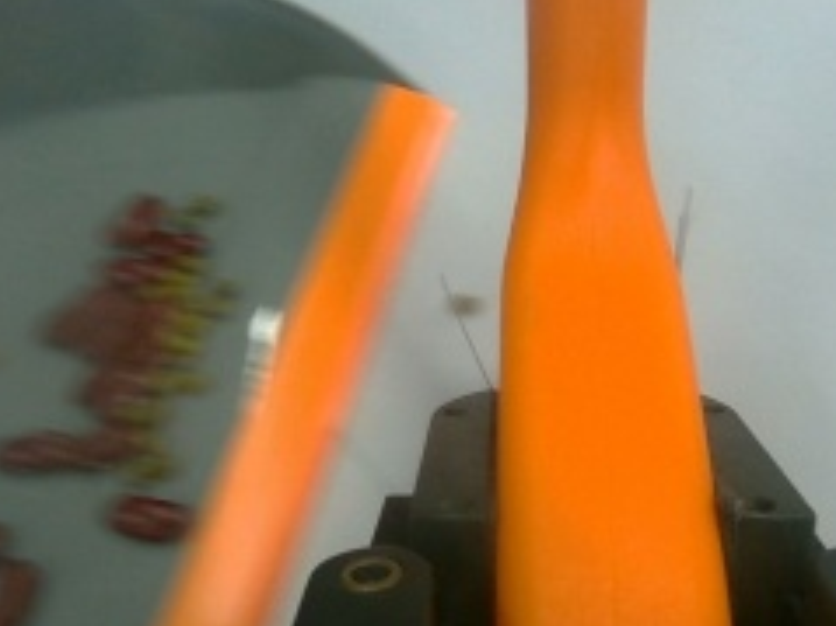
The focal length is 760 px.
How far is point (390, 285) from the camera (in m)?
0.170
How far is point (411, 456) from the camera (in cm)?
15.1
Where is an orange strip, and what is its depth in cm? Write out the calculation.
Position in the image: (267, 487)
Edge pixels: (268, 382), (345, 413)
Apparent size = √((345 − 268)² + (413 − 382)²) = 83 px
Real size ≈ 1.7 cm
Depth = focal length × real size ÷ apparent size = 760 × 1.7 ÷ 83 = 15.6 cm
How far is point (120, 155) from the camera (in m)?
0.188
